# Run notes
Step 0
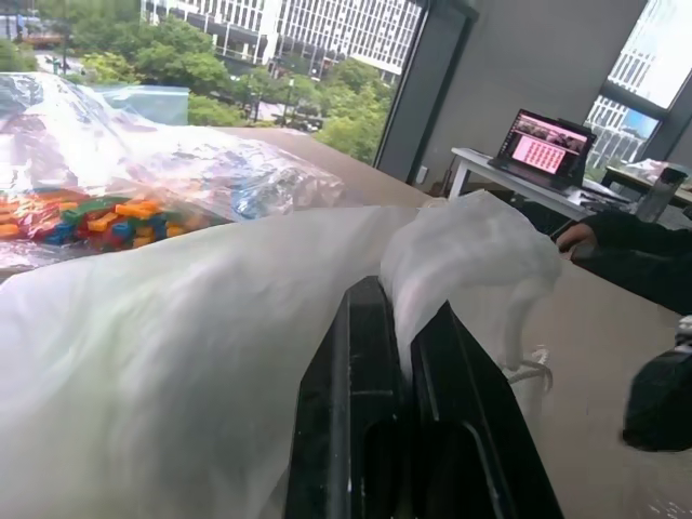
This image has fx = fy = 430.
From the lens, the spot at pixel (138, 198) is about 269 mm away.
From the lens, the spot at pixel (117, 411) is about 79 mm away.
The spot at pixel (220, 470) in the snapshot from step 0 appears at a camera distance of 77 mm.
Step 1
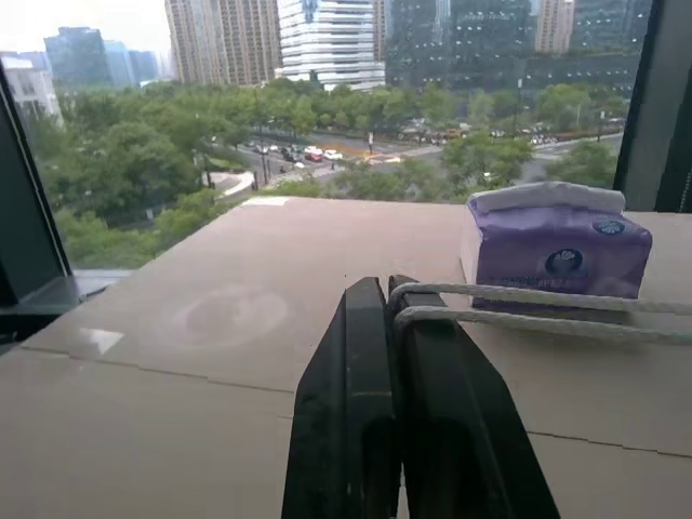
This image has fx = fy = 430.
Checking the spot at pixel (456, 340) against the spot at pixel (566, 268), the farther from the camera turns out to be the spot at pixel (566, 268).
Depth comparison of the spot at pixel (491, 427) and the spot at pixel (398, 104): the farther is the spot at pixel (398, 104).
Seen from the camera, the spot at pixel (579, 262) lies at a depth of 312 mm.
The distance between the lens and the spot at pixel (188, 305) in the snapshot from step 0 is 85 mm.
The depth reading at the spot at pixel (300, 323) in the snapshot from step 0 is 89 mm.
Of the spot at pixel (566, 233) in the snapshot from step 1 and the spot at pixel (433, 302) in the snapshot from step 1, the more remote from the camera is the spot at pixel (566, 233) in the snapshot from step 1.
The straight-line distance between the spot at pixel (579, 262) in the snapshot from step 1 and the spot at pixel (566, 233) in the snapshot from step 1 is 25 mm.
